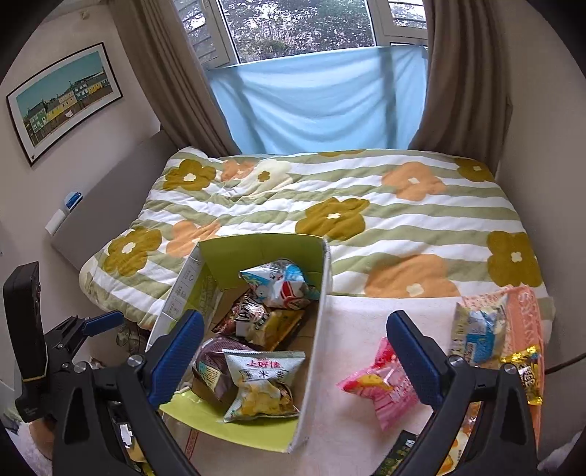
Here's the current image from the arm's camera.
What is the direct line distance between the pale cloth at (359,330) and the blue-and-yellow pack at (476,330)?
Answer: 203 mm
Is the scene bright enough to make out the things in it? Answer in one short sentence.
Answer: Yes, the scene is well lit and most things are easy to make out.
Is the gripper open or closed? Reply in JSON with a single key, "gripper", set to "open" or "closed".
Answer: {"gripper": "open"}
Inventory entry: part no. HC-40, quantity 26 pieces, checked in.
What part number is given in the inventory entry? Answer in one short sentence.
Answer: The part number is HC-40.
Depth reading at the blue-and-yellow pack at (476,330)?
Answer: 237 mm
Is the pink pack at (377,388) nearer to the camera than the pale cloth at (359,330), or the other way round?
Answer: The pink pack
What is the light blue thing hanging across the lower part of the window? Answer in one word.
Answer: Cloth
